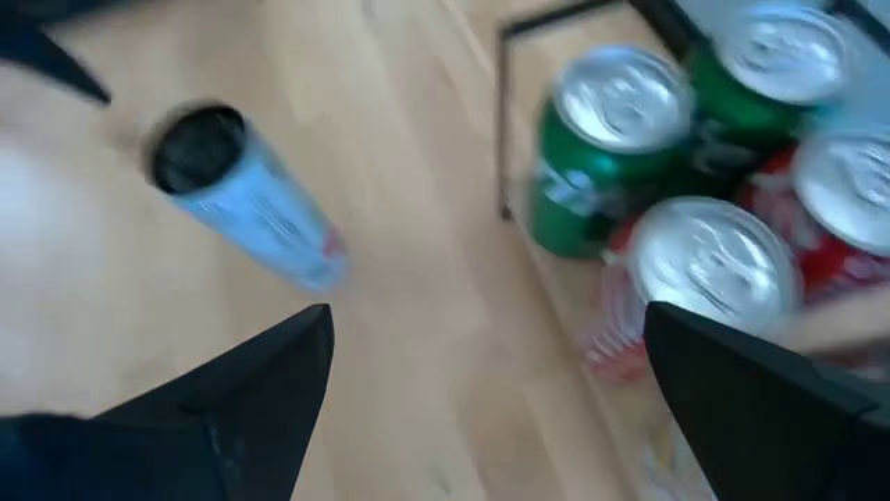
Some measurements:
Question: A hand reaching in from which edge of the photo is less likely to knock the red can at [816, 194], left or right?
Answer: left

Question: To find the green can at [771, 68] in a copy of this photo rotated 180 degrees, should you look on the left or right?
Answer: left

